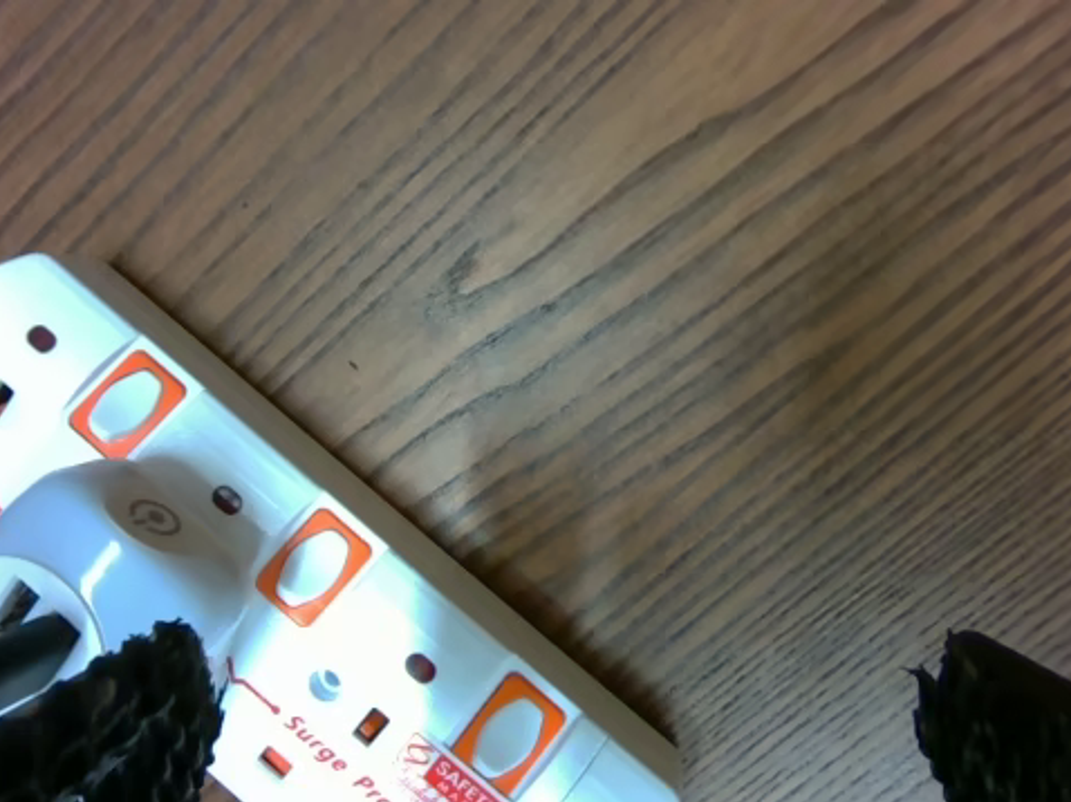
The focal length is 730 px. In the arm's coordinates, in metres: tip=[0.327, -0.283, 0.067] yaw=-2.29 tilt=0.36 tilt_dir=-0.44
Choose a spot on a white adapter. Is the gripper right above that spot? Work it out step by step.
White adapter: pixel (32, 549)
Going straight down, the gripper lands at: (621, 524)
Offset right in the image ≈ -0.097 m
Offset up in the image ≈ 0.006 m (measured in the arm's xy plane; from this camera angle, the point appears below the landing spot)
Image right, in the arm's axes = (cos(yaw), sin(yaw)) = (cos(-2.29), sin(-2.29)) = (-0.659, -0.752)
Image up, in the arm's axes = (-sin(yaw), cos(yaw)) = (0.752, -0.659)
Move = offset right * image right + offset up * image up = -0.097 * (-0.659, -0.752) + 0.006 * (0.752, -0.659) = (0.068, 0.069) m
New position = tip + move = (0.327, -0.283) + (0.068, 0.069) = (0.395, -0.214) m
Distance to move = sqrt(0.068^2 + 0.069^2) = 0.097 m
Lined up (within 0.02 m)? 0.097 >= 0.02, so no
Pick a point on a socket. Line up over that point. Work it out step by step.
Socket: pixel (213, 558)
Going straight down, the gripper lands at: (621, 524)
Offset right in the image ≈ -0.074 m
Offset up in the image ≈ 0.001 m
Image right, in the arm's axes = (cos(yaw), sin(yaw)) = (cos(-2.29), sin(-2.29)) = (-0.659, -0.752)
Image up, in the arm's axes = (-sin(yaw), cos(yaw)) = (0.752, -0.659)
Move = offset right * image right + offset up * image up = -0.074 * (-0.659, -0.752) + 0.001 * (0.752, -0.659) = (0.050, 0.055) m
New position = tip + move = (0.327, -0.283) + (0.050, 0.055) = (0.377, -0.228) m
Distance to move = sqrt(0.050^2 + 0.055^2) = 0.074 m
Already lined up (within 0.02 m)? 0.074 >= 0.02, so no
